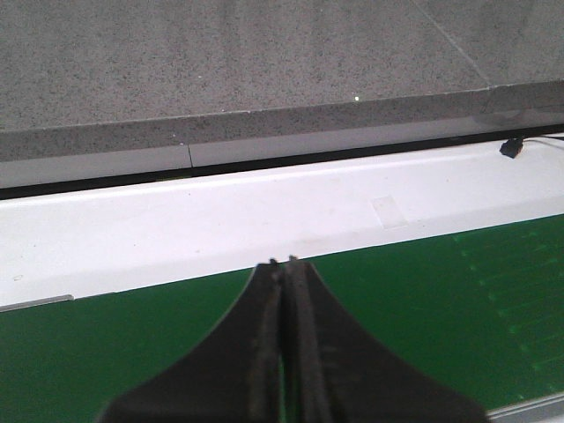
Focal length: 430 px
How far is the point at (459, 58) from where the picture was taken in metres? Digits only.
0.573
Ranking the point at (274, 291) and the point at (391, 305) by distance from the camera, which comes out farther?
point at (391, 305)
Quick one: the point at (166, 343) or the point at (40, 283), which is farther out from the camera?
point at (40, 283)
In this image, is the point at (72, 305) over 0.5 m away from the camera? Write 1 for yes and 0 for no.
0
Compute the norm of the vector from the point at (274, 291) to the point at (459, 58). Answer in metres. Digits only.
0.564
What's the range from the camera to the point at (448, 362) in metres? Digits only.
0.317
